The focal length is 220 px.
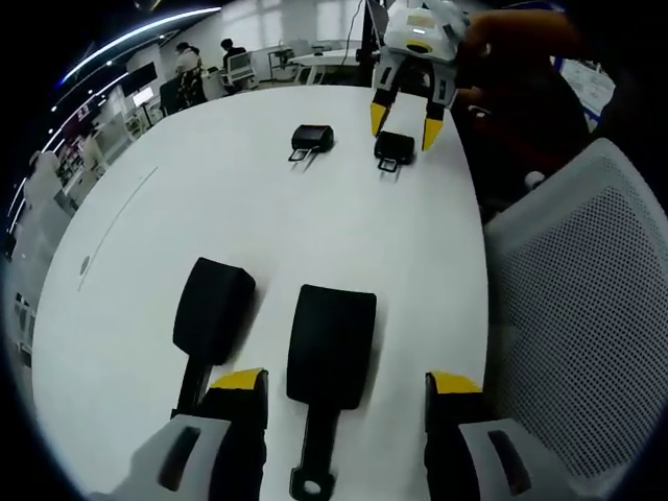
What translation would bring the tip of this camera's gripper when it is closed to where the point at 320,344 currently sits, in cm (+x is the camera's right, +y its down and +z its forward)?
(-1.7, -1.1, 0.9)

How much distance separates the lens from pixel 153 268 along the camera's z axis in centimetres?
17.9

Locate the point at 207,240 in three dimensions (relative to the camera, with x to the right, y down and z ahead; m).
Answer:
(-0.141, -0.024, 0.196)

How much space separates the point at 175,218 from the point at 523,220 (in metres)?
0.384

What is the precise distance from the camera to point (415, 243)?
197 millimetres

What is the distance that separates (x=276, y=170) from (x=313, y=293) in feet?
0.611

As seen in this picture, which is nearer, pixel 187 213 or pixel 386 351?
pixel 386 351

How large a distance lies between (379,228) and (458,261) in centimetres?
8.2

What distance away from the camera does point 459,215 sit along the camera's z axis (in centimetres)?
21.7

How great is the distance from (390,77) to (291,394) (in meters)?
0.326

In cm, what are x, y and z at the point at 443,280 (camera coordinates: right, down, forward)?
(8.7, 1.4, 17.9)

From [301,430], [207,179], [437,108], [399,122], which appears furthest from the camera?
[399,122]

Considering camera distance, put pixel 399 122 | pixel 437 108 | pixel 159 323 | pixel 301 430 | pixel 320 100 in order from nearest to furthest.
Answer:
pixel 301 430
pixel 159 323
pixel 437 108
pixel 399 122
pixel 320 100

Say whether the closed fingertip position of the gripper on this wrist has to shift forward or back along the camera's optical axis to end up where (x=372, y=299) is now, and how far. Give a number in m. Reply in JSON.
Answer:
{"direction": "forward", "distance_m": 0.021}

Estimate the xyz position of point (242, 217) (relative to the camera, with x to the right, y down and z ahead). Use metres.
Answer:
(-0.106, -0.048, 0.210)

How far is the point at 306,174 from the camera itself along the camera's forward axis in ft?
0.797

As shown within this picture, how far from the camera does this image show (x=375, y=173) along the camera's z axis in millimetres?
245

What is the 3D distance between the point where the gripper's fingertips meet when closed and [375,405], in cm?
4.7

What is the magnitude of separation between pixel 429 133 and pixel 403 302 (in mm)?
205

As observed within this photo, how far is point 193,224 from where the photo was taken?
207mm

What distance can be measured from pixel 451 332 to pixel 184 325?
0.207 metres

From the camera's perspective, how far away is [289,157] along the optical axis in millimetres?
260

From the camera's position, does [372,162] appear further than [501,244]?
Yes

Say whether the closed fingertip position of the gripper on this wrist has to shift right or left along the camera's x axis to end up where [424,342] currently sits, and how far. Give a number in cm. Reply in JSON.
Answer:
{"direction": "right", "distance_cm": 5.8}

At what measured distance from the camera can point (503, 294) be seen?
6.48 inches

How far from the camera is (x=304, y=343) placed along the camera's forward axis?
12.5cm

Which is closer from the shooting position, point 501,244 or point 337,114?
point 501,244
